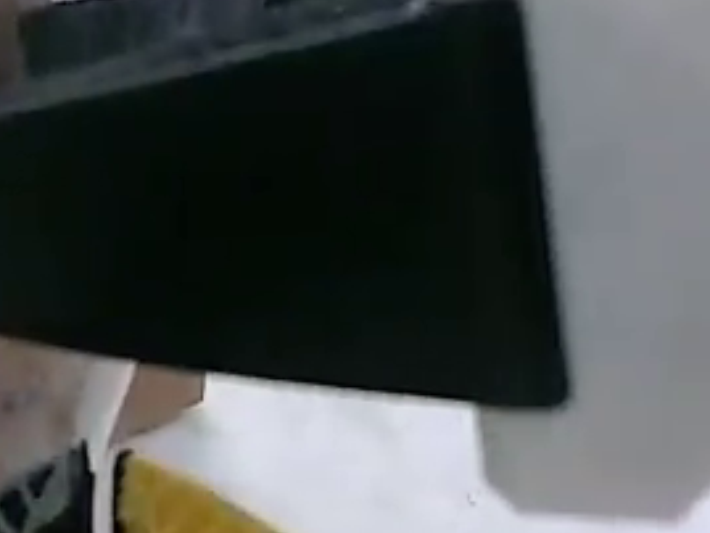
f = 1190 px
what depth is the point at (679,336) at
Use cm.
about 6.9 centimeters

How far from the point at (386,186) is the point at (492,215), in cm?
about 0.6 centimeters

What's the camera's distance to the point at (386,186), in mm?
about 69 millimeters

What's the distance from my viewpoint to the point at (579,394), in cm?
about 7.1 centimeters

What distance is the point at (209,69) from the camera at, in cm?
about 7.0 centimeters

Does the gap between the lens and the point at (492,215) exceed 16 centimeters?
no

